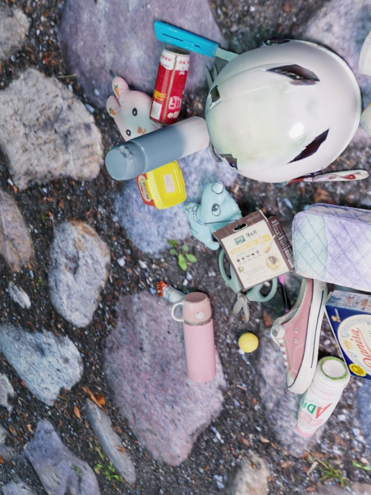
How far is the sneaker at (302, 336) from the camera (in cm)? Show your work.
Edges: (307, 278), (290, 391)
Real span across the view ≈ 20.7 cm
Apparent span = √((307 - 290)² + (391 - 278)²) = 114 px
Focal length ≈ 640 px
Depth = focal length × real span / apparent span = 640 × 20.7 / 114 = 116.2 cm
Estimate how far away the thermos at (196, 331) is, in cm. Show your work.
Edges: (187, 293), (205, 382)
Real span across the view ≈ 19.5 cm
Apparent span = √((205 - 187)² + (382 - 293)²) = 91 px
Depth = focal length × real span / apparent span = 640 × 19.5 / 91 = 137.1 cm
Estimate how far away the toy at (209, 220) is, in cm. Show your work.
Edges: (192, 235), (232, 196)
Real span across the view ≈ 10.7 cm
Apparent span = √((232 - 192)² + (235 - 196)²) = 56 px
Depth = focal length × real span / apparent span = 640 × 10.7 / 56 = 122.3 cm
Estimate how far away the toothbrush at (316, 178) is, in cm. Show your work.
Edges: (275, 183), (368, 175)
Real span across the view ≈ 15.7 cm
Apparent span = √((368 - 275)² + (183 - 175)²) = 93 px
Depth = focal length × real span / apparent span = 640 × 15.7 / 93 = 108.0 cm
